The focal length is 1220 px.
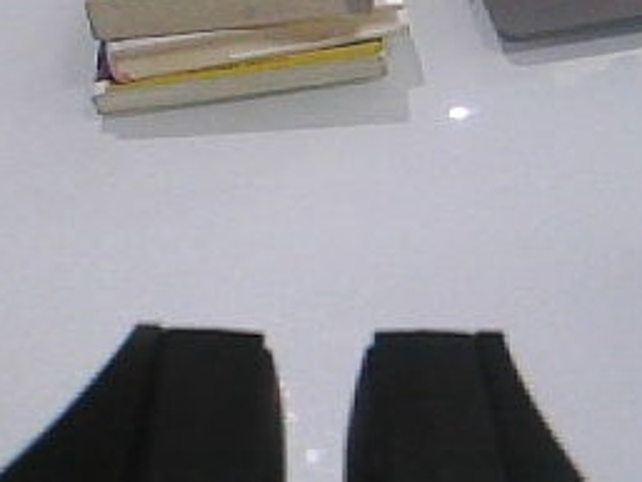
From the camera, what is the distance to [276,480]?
0.320 ft

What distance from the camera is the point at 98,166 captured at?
608mm

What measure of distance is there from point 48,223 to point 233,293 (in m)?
0.109

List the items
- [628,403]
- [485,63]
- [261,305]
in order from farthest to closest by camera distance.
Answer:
1. [485,63]
2. [261,305]
3. [628,403]

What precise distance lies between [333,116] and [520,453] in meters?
0.522

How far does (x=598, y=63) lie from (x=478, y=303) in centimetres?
17.7

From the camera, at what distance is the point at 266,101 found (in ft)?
2.067

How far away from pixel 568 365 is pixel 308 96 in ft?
0.726

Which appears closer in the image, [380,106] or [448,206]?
[448,206]

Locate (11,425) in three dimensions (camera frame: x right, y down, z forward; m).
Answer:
(-0.121, 0.072, 0.489)

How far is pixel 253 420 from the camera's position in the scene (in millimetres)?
103

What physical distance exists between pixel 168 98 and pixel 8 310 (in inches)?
5.95

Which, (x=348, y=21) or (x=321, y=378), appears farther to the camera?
(x=348, y=21)

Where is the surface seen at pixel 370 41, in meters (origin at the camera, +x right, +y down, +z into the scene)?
(0.026, -0.104, 0.628)

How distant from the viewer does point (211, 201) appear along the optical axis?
1.891 ft

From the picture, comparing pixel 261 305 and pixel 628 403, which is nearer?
pixel 628 403

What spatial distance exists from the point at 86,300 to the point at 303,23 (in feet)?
0.597

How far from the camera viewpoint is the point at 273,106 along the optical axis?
628 millimetres

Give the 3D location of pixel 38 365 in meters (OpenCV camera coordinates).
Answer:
(-0.116, 0.051, 0.511)

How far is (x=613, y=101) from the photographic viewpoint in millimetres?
592

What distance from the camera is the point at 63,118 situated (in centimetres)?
64.3

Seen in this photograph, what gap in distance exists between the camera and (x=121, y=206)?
22.92 inches

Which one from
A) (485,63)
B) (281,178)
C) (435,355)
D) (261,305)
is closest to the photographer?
(435,355)
